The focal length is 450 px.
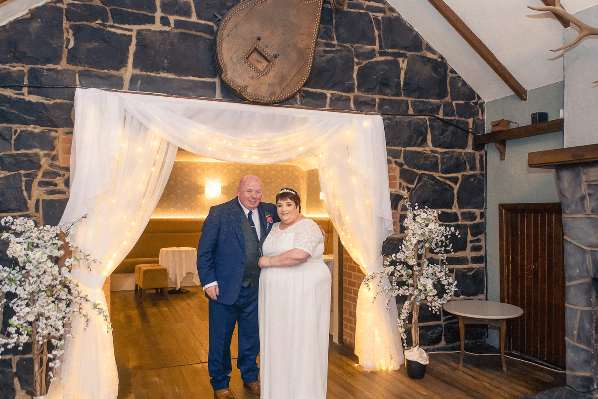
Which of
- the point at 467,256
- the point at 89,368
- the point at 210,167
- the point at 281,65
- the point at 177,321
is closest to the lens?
the point at 89,368

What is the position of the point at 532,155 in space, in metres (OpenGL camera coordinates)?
(1.76, 0.33, -3.37)

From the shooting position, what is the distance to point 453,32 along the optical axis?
420cm

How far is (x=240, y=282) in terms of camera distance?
10.7 ft

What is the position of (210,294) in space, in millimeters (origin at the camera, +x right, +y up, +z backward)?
(-636, -679, -3222)

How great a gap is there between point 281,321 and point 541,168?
2.61 meters

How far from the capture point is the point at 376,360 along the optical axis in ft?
12.6

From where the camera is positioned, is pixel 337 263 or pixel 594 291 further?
pixel 337 263

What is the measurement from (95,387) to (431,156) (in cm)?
345

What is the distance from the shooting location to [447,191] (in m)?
4.49

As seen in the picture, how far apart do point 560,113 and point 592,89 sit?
0.69m

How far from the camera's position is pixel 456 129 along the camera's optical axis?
15.0 feet

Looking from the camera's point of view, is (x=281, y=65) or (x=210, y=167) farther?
(x=210, y=167)

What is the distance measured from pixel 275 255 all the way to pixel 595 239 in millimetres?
2266

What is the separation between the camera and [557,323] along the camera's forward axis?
156 inches

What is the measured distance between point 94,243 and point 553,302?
3.88 m

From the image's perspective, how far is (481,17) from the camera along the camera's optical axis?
3916mm

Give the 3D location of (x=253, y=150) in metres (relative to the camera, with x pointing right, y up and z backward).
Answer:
(-0.36, 0.39, -3.59)

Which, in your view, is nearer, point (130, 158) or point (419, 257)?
point (130, 158)

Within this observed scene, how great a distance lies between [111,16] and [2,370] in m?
2.64

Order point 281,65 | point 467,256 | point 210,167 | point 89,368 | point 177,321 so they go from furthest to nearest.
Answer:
1. point 210,167
2. point 177,321
3. point 467,256
4. point 281,65
5. point 89,368

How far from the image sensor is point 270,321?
3.07m

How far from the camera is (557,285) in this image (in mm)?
3944
